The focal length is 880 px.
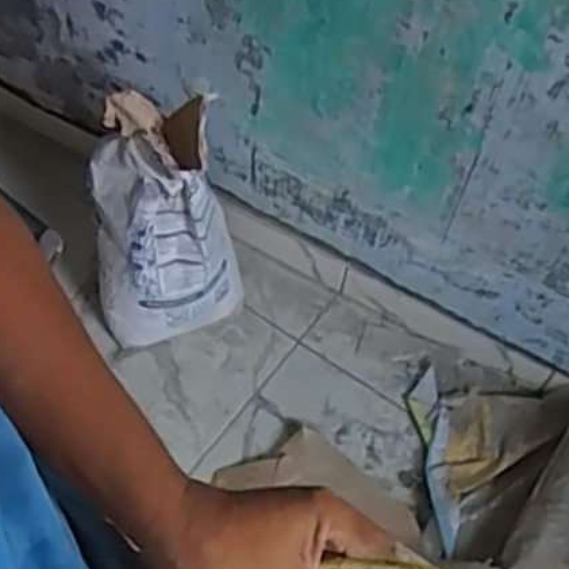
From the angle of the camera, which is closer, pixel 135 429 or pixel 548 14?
pixel 135 429

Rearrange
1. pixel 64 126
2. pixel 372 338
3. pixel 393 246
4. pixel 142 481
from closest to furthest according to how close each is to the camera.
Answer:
1. pixel 142 481
2. pixel 393 246
3. pixel 372 338
4. pixel 64 126

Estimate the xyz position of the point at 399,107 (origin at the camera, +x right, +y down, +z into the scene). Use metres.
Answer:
(0.162, -0.252, 1.308)

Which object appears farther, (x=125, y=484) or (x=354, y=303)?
(x=354, y=303)

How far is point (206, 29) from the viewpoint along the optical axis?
4.597ft

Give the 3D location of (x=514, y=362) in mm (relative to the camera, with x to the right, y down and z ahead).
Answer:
(403, 141, 1597)

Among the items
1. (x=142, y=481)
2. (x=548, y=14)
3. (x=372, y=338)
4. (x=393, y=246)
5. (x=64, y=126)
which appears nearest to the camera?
(x=142, y=481)

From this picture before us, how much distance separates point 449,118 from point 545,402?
573 mm

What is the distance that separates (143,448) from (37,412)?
0.055 m

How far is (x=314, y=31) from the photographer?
1293 millimetres

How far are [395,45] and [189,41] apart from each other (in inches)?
14.81

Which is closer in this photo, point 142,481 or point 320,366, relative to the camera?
point 142,481

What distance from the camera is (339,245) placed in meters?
1.624

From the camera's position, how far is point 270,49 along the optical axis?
4.472 feet

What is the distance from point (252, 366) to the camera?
1642 mm

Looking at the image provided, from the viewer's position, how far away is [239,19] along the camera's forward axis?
1.352 m

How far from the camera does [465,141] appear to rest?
129.0 cm

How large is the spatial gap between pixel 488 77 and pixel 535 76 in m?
0.063

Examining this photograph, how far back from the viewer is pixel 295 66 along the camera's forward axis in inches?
53.65

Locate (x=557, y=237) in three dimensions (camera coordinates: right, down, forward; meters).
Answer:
(0.392, -0.066, 1.328)

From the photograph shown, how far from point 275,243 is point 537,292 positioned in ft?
1.695

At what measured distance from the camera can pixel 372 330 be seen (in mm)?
1702

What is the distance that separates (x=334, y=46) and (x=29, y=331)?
959mm
